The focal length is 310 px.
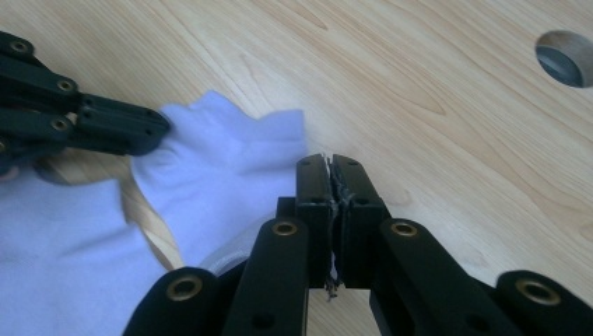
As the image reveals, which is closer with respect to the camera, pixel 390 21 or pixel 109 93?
pixel 109 93

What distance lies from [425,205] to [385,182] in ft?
0.085

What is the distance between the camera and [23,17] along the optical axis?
0.202m

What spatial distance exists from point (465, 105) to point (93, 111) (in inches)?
8.32

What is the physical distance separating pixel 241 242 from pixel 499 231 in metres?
0.143

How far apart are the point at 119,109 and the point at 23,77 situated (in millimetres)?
36

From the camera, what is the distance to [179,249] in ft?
0.516

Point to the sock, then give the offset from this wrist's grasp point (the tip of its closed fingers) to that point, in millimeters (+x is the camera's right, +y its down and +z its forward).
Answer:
(223, 174), offset (-49, -3, 57)

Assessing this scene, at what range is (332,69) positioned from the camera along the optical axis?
0.201 metres

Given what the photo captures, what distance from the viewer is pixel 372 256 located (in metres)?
0.076

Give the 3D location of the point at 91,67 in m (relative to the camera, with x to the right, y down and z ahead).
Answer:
(-0.130, -0.063, 0.191)

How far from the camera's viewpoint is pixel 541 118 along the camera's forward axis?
19.8 centimetres

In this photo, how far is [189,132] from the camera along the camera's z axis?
0.171m

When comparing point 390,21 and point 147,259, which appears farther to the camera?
point 390,21

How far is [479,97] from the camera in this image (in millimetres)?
200

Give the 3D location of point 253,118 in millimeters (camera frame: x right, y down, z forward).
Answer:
(-26, -30, 185)

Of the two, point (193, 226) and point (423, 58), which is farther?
point (423, 58)

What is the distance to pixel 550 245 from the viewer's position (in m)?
0.169
